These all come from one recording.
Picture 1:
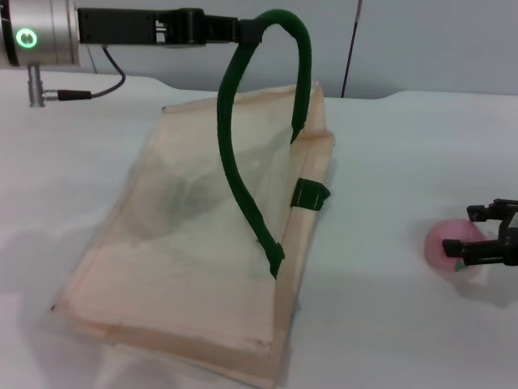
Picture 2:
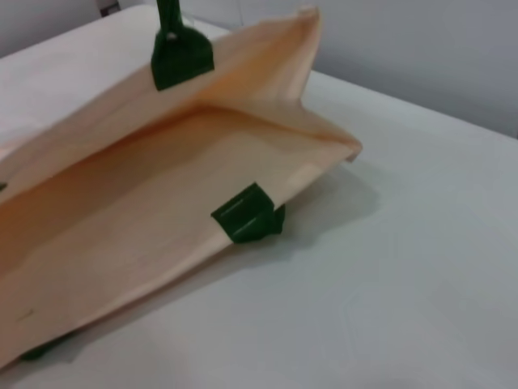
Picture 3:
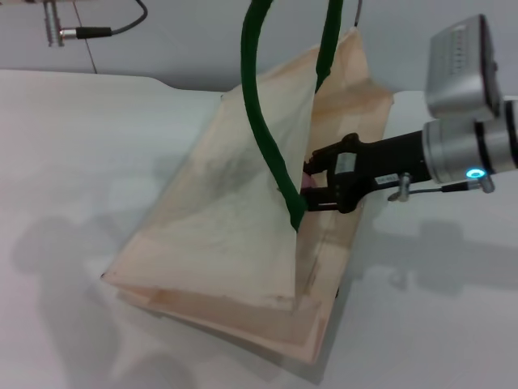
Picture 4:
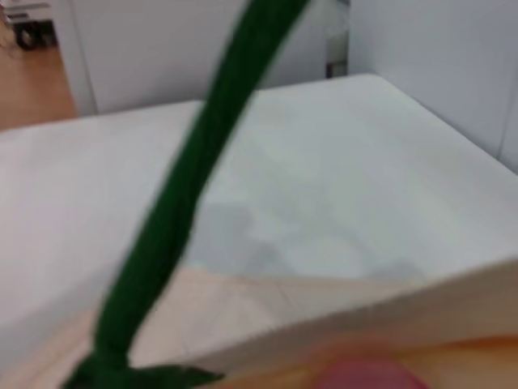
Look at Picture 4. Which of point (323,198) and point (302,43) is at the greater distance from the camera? Point (302,43) is further away.
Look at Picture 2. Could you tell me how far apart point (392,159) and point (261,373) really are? Best guess: 0.215 m.
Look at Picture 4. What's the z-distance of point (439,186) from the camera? I'd estimate 0.512 m.
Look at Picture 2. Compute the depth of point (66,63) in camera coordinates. Around 0.712 m.
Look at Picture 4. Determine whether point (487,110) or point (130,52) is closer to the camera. Point (487,110) is nearer the lens.
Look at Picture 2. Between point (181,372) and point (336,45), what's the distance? Approximately 0.403 m.
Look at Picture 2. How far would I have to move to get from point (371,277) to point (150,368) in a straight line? The distance is about 0.148 m.
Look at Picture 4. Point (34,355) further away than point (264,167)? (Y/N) N
